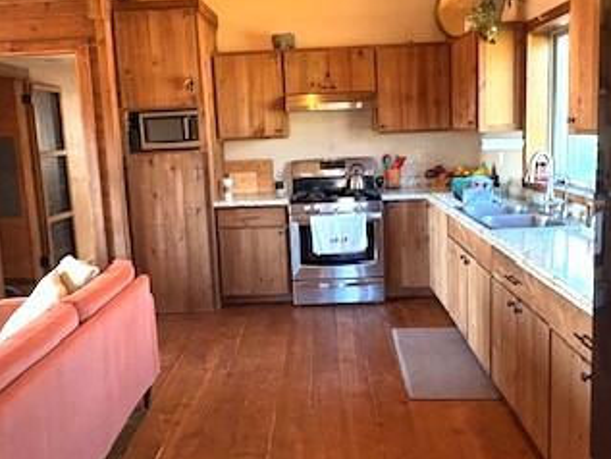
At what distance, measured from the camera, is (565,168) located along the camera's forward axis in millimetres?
3347

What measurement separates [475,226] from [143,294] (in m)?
1.91

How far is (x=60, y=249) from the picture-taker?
5.81m

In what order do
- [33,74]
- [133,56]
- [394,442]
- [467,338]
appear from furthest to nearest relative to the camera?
[33,74] > [133,56] > [467,338] > [394,442]

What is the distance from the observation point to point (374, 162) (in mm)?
4860

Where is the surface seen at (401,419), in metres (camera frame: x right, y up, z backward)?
(0.49, -0.96, -2.77)

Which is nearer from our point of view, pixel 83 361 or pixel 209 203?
pixel 83 361

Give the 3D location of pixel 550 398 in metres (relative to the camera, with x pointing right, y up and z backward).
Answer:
(0.97, -0.65, -2.13)

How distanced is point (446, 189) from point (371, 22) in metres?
1.69

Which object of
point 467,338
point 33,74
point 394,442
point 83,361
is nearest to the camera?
point 83,361

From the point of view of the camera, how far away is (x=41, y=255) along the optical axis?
5.38 meters

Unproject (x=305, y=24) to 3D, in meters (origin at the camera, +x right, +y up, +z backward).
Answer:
(0.00, 1.92, -4.70)

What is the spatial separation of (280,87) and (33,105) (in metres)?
2.64

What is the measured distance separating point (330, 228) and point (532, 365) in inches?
86.9

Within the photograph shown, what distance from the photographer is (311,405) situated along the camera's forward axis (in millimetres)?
2945

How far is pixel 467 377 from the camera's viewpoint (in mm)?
3168

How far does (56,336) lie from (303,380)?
159cm

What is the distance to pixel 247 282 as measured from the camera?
452cm

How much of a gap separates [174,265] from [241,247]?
1.91 ft

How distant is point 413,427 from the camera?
2.71 m

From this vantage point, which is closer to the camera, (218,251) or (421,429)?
(421,429)

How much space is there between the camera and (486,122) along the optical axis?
389 centimetres
